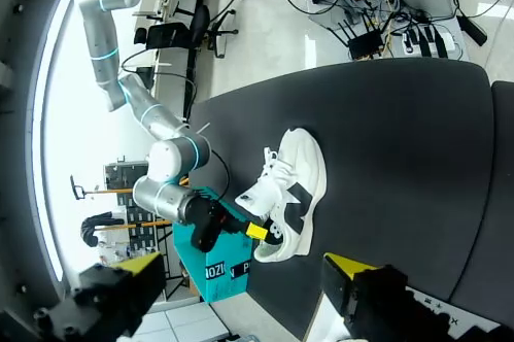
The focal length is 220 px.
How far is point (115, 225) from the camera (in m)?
2.558
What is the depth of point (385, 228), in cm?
30.6
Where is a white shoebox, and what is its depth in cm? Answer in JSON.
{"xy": [328, 330], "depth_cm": 38.3}
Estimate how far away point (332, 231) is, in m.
0.410
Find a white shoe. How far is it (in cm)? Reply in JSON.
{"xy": [288, 191], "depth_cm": 41.7}
